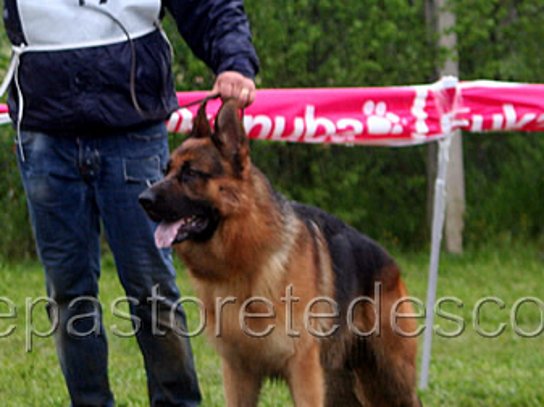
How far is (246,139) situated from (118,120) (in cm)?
48

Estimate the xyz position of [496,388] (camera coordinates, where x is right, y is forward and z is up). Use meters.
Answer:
(1.01, 11.81, -0.83)

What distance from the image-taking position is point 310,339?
8759 millimetres

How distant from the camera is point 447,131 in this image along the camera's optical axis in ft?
41.1

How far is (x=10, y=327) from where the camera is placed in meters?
14.3

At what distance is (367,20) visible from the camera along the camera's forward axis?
18790mm

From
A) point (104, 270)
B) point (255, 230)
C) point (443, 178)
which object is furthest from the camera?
point (104, 270)

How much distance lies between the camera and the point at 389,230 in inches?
761

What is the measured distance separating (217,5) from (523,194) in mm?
10681

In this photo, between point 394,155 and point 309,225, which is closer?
point 309,225

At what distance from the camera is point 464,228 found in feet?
63.2

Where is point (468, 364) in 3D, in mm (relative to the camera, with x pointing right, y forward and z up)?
(961, 12864, -784)

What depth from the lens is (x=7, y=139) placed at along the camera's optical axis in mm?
17832

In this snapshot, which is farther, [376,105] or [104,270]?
[104,270]

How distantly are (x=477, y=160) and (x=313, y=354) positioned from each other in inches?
451

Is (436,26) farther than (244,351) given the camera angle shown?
Yes

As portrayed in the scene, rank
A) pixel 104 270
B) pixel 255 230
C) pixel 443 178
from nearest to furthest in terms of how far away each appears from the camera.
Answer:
pixel 255 230 → pixel 443 178 → pixel 104 270

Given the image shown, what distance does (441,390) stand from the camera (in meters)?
11.7

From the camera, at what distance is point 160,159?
367 inches

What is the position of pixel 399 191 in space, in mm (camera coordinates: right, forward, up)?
(941, 19378, 90)

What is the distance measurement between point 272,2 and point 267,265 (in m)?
9.95

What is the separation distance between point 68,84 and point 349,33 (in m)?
9.82

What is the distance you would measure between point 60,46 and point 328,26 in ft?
32.8
